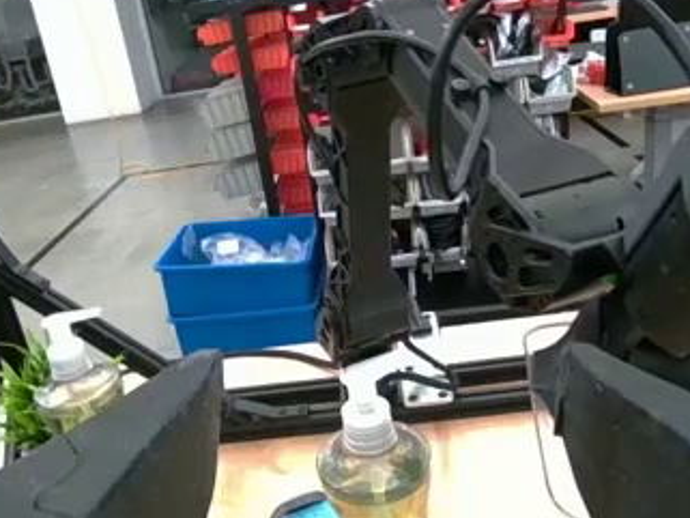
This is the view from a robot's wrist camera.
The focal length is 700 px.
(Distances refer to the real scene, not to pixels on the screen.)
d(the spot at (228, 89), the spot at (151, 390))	2.59 metres
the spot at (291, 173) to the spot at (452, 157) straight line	2.34 metres
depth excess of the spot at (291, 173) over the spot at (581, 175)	2.35 metres
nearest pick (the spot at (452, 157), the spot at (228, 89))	The spot at (452, 157)
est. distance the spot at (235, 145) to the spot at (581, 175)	2.49 metres
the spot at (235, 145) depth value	2.72 metres
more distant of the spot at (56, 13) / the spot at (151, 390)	The spot at (56, 13)
